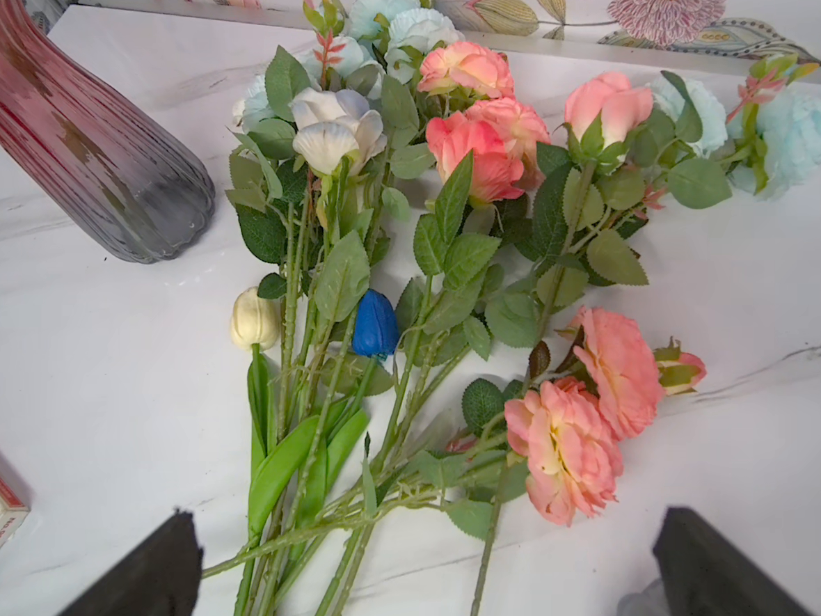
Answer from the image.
Operator: Excluding the object nearer the left edge of the view, which one remains, the vase at pixel (137, 193) or the blue bud at pixel (378, 326)?
Robot: the blue bud
Operator: If the vase at pixel (137, 193) had been mistakenly moved to exactly where the blue bud at pixel (378, 326) is, which way would it need to go back in the image, right or left?
Robot: left
